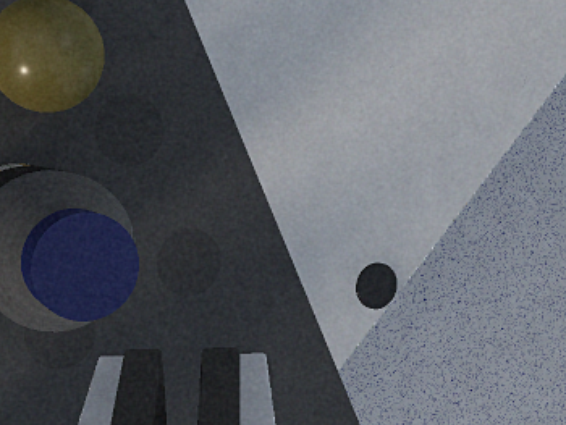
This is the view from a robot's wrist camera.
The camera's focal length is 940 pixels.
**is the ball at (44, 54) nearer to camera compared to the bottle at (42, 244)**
No.

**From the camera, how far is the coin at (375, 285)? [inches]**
16.4 in.

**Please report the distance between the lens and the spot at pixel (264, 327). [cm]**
39.5 cm.

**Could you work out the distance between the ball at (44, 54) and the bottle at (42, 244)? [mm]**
84 mm.

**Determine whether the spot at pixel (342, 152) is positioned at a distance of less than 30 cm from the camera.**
No.

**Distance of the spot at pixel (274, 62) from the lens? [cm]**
38.7 cm.

